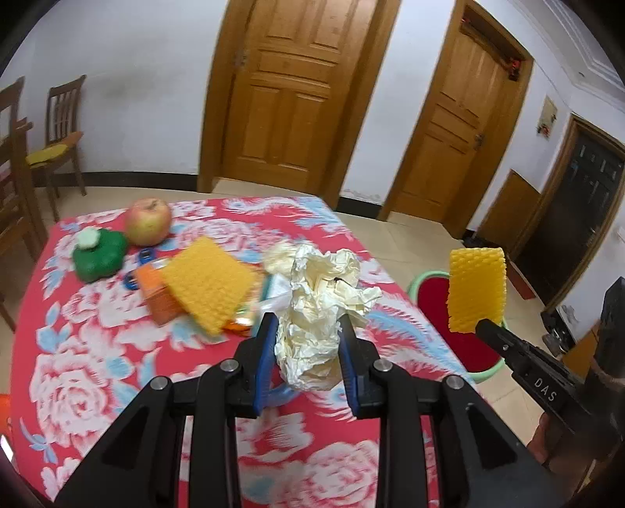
### Guess how far the spot at pixel (283, 193) is from the lens. No need to be exact.
~69 inches

### Estimate depth: the spot at pixel (185, 183). No need to be exact.
~57 inches

### depth of the spot at pixel (108, 209)
No need to be exact.
~45 inches

### Depth reading at the spot at pixel (208, 113)? No need to be exact.
~46 inches

### is the spot at pixel (306, 290) behind the spot at pixel (133, 372) depth-wise
Reply YES or NO.
NO

### Calculate the distance from the spot at pixel (108, 209) to the spot at pixel (283, 193). No need to be exact.
~51 inches

### How far is the spot at pixel (215, 148) from where the picture was taken? No need to be exact.
~56 inches

